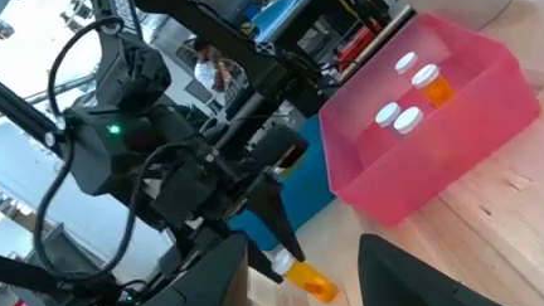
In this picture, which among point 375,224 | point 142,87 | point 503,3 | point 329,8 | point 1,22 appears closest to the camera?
point 142,87

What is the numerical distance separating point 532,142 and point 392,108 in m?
0.131

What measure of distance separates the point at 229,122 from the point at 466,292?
1064 mm

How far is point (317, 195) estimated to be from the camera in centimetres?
53.9

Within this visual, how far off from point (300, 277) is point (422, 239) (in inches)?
4.66

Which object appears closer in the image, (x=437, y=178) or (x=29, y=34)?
(x=437, y=178)

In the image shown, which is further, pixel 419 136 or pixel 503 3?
pixel 503 3

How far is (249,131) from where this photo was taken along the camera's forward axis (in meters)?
1.094

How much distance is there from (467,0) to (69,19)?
374.2 centimetres

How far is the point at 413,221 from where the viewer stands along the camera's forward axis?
38.4 centimetres

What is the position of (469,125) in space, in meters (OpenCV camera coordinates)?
(0.169, -0.023, 0.352)

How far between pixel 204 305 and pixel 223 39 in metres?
0.622

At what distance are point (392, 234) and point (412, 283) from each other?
1.116 feet

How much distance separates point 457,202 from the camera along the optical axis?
14.01 inches

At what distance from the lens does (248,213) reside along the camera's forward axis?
552 millimetres

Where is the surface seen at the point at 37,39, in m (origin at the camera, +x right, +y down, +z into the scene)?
(-2.022, -0.973, 3.426)

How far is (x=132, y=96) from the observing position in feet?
1.210

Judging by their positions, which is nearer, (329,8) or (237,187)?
(237,187)

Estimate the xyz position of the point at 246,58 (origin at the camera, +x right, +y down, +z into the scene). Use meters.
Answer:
(-0.043, -0.153, 0.665)

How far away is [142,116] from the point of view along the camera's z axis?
1.247ft

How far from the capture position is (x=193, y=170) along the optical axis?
0.339m

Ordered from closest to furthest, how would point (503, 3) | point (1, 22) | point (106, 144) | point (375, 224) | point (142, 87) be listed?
1. point (106, 144)
2. point (142, 87)
3. point (375, 224)
4. point (503, 3)
5. point (1, 22)

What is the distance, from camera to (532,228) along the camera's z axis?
28.0 cm
